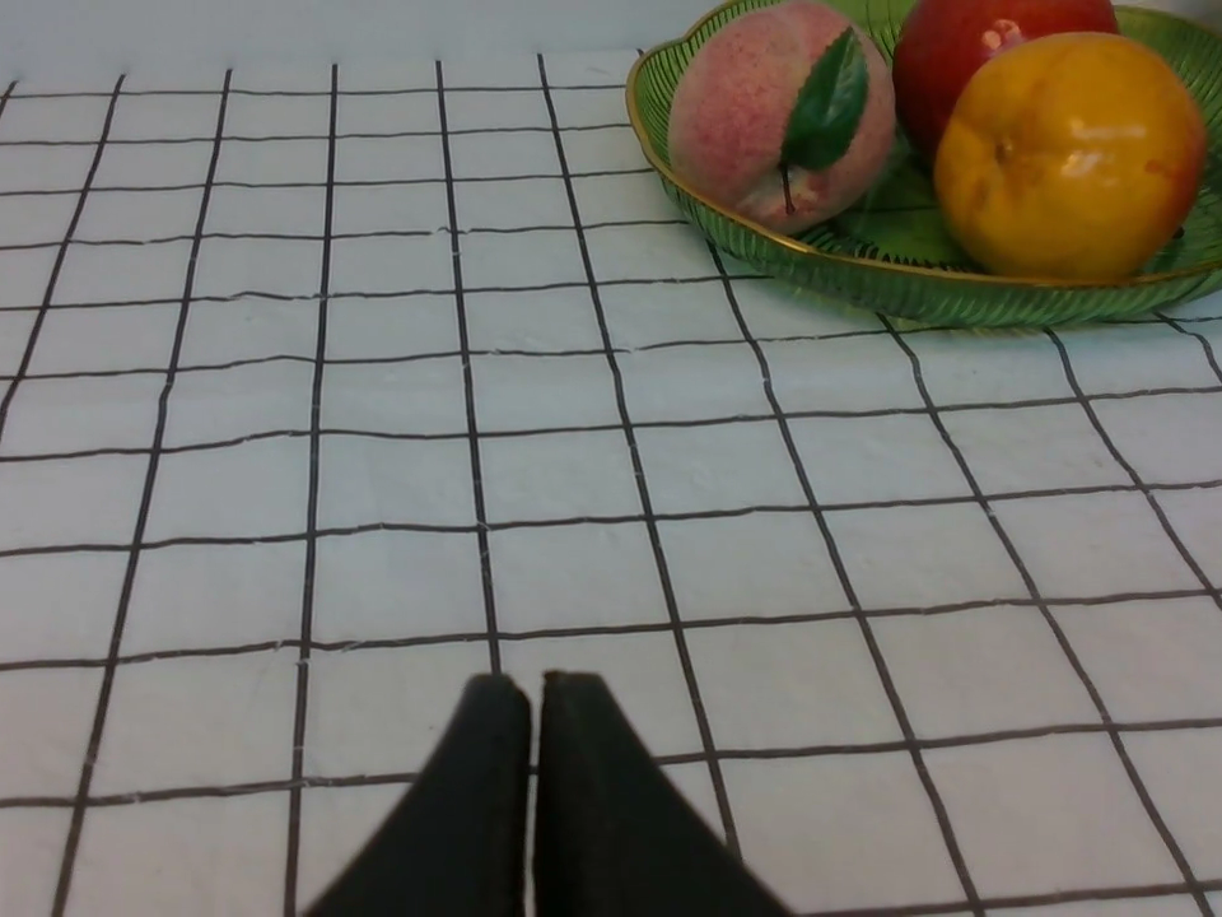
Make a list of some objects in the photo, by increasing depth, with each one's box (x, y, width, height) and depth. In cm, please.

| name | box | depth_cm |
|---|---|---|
| orange fruit | [933, 32, 274, 248] | 33.6 |
| pink peach | [668, 0, 228, 234] | 37.5 |

